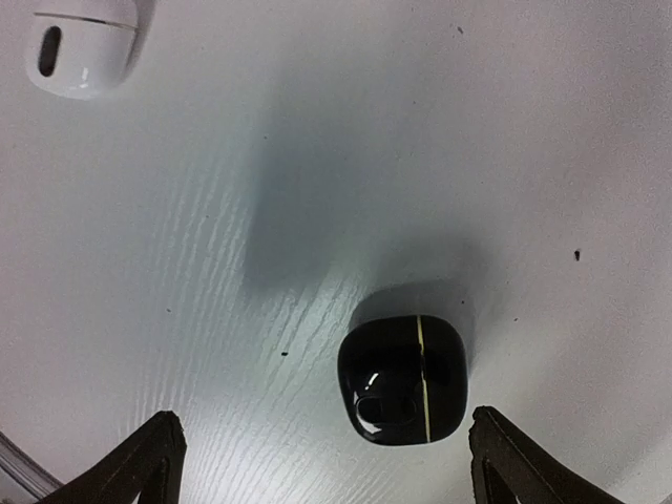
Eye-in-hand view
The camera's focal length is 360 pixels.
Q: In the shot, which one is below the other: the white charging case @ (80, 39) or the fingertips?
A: the fingertips
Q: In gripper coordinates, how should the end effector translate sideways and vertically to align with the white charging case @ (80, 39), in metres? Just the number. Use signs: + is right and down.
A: -0.083, -0.114
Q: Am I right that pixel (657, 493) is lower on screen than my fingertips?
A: yes
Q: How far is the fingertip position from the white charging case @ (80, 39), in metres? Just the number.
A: 0.150
